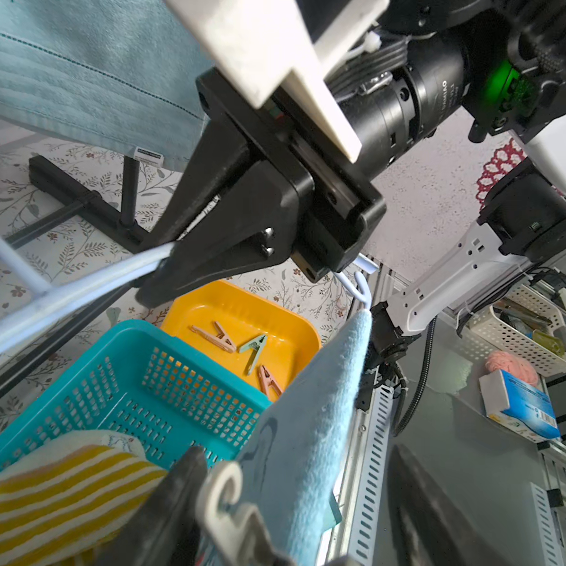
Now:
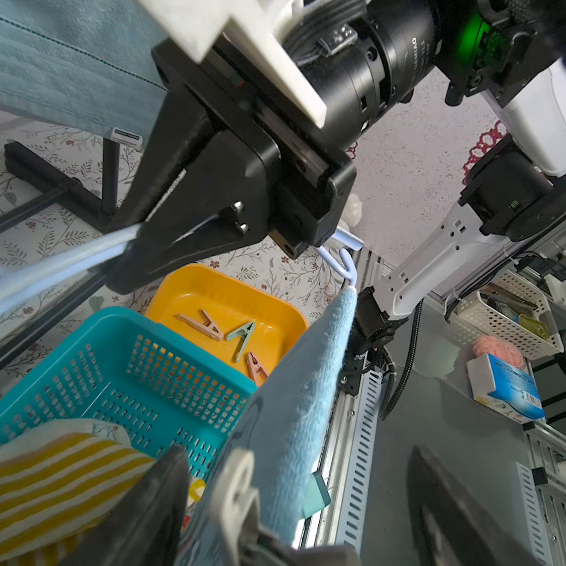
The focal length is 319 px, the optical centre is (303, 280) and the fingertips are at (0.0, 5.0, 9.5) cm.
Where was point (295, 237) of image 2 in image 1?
[317, 262]
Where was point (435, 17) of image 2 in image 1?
[465, 62]
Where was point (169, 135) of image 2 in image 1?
[208, 161]
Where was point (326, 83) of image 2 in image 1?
[359, 119]
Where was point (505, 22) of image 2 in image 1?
[533, 71]
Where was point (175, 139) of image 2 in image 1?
[214, 165]
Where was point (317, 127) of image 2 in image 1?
[351, 163]
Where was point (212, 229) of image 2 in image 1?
[238, 248]
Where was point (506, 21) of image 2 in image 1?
[535, 70]
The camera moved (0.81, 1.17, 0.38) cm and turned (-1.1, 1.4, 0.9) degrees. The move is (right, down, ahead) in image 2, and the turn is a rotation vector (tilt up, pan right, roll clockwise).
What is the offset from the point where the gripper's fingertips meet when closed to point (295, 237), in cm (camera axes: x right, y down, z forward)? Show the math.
In image 1: (317, 262)
Lens distortion: small, but non-square pixels can throw off triangulation
Depth by eye ≈ 14.9 cm
Right of the camera = (x - centre x) · depth / focal length = (295 - 303) · 14.9 / 319 = -0.4 cm
Down from the camera = (y - centre y) · depth / focal length = (237 - 280) · 14.9 / 319 = -2.0 cm
From the fingertips = (right, down, depth) - fingertips = (-0.4, -2.0, 14.9) - (0.0, 5.0, 9.5) = (-0.4, -7.0, 5.4) cm
Would the fingertips close on that exact spot? no
